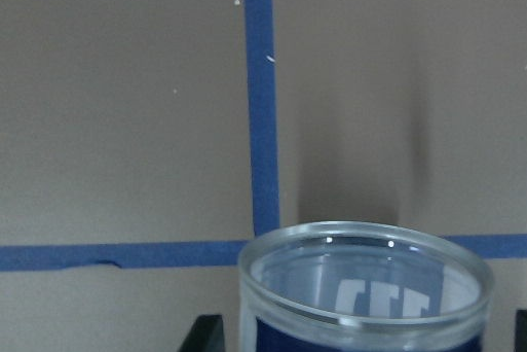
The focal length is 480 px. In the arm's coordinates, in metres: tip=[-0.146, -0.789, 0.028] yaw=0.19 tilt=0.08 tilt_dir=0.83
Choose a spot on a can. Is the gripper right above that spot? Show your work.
Can: at (368, 277)
Where the gripper would land: (365, 321)
Gap right in the picture ≈ 0.004 m
Gap up in the picture ≈ 0.008 m
Picture right, in the arm's axes = (cos(yaw), sin(yaw)) = (cos(0.19), sin(0.19)) = (0.982, 0.189)
Picture up, in the arm's axes = (-sin(yaw), cos(yaw)) = (-0.189, 0.982)
Move = gap right * picture right + gap up * picture up = 0.004 * (0.982, 0.189) + 0.008 * (-0.189, 0.982) = (0.002, 0.009) m
Target = tip + move = (-0.146, -0.789) + (0.002, 0.009) = (-0.144, -0.780) m
Length of the move = sqrt(0.002^2 + 0.009^2) = 0.009 m
Lined up (within 0.02 m)? 0.009 < 0.02, so yes
